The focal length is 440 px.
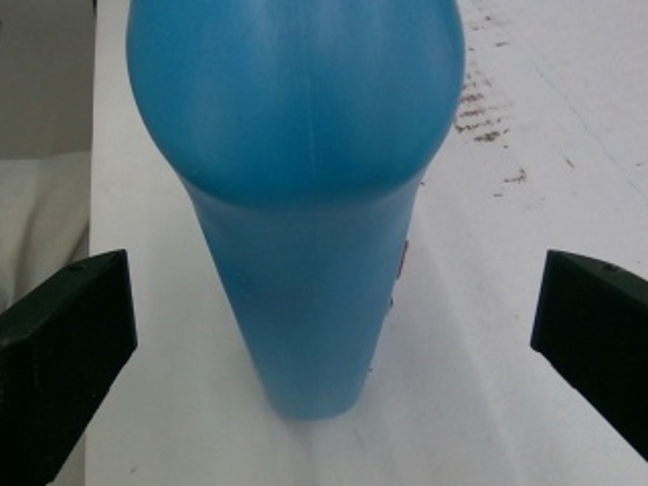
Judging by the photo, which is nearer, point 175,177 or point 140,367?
point 140,367

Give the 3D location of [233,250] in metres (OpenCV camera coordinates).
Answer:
(-0.015, 0.001, 0.070)

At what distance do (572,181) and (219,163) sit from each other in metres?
0.253

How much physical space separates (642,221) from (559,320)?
7.52 inches

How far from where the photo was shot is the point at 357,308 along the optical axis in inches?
3.58

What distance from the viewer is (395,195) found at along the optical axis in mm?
62

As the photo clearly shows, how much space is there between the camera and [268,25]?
49 mm

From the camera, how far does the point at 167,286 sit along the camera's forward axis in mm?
216

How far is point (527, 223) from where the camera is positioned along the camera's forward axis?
24.0 centimetres

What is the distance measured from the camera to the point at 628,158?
0.265m

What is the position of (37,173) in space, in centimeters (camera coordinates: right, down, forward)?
(-27.6, -6.7, 40.2)

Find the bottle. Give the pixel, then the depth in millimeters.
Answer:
(304, 203), 56 millimeters

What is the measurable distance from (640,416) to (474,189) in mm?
186

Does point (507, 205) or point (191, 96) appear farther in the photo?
point (507, 205)

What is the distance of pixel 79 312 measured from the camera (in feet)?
0.237

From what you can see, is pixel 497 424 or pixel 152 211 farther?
pixel 152 211

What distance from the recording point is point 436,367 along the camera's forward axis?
0.198 metres

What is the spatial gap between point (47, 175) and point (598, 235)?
0.443 meters
